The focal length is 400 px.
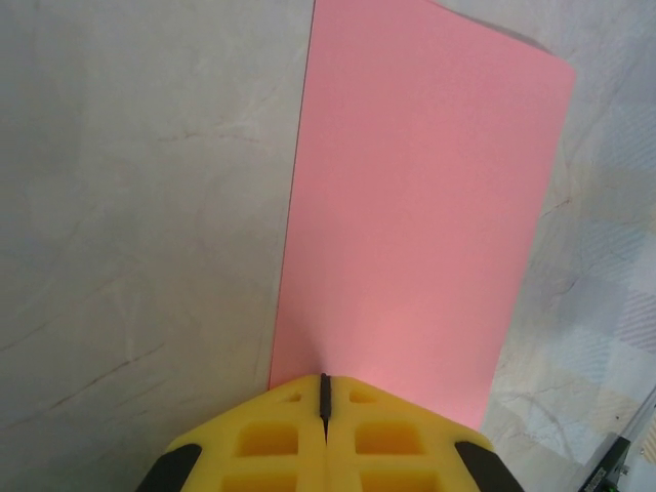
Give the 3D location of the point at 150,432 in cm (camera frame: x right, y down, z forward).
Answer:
(-3.0, 3.2, 6.9)

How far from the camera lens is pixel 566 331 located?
208 mm

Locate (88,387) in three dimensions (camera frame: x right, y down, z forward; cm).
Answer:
(-3.5, 2.1, 6.0)

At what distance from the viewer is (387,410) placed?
7.3 cm

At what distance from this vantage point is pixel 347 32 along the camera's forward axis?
0.073 meters

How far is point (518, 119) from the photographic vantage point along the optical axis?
0.119 m

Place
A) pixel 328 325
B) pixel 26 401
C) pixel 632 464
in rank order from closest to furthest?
pixel 26 401 → pixel 328 325 → pixel 632 464

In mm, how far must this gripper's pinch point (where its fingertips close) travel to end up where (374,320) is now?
22

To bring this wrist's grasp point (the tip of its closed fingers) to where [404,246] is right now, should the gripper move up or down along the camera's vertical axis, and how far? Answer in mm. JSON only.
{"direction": "up", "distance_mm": 35}

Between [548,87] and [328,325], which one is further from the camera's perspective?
[548,87]

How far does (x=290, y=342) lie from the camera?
0.277 feet

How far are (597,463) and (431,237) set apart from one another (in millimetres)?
428

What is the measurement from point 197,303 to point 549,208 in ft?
0.455

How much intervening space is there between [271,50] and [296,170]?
20 mm

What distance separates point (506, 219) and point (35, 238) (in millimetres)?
128

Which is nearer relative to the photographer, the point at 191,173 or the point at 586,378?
the point at 191,173

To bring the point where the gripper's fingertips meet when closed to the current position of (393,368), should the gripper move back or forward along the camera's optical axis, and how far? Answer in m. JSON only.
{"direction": "forward", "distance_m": 0.019}

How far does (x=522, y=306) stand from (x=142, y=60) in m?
0.158

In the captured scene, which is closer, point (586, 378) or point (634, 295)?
point (586, 378)

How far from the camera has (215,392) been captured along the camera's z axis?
7.6cm

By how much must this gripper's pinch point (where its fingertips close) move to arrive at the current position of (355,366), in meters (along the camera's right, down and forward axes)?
(0.007, -0.005, 0.008)

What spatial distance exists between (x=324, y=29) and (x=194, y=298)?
2.03 inches

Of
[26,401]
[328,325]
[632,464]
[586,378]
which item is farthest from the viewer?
[632,464]

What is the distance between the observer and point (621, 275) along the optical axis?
0.252 m

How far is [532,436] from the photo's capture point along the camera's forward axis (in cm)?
22.1

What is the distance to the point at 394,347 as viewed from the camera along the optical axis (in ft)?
0.359

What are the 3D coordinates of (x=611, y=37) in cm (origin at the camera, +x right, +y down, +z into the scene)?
(10.6, -7.7, 14.6)
